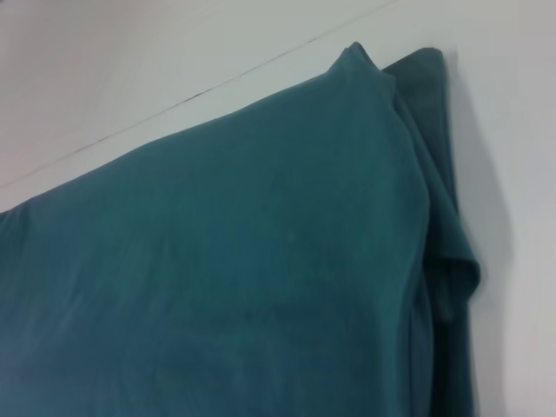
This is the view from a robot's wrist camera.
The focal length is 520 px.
Input: Please determine how far apart the point at (104, 170) and the point at (395, 91) are. (in cm) Round it. Use a full sentence.
Output: The real-world distance between the point at (104, 170) and the point at (395, 91) is approximately 26 cm.
Input: I want to know how far the point at (365, 193) is from the point at (385, 360). (in cm) Round it. Use a full sentence.
Output: The straight-line distance between the point at (365, 193) and the point at (385, 360) is 9 cm.
Input: Quick one: the point at (467, 384) or the point at (240, 132), which is farther out from the camera? Use a full sentence.
Output: Out of the point at (240, 132) and the point at (467, 384), the one further from the camera is the point at (240, 132).
Input: Along the viewing direction, how far away is the point at (28, 155)? (in cm) Round it. Use a full sentence.
Output: Measured from the camera, the point at (28, 155) is 57 cm away.
Input: Estimate, in the real 3D scene, the distance from the point at (467, 384) to the point at (240, 132). (in cm) Round it. Use a full sentence.
Output: The vector from the point at (467, 384) to the point at (240, 132) has a length of 22 cm.
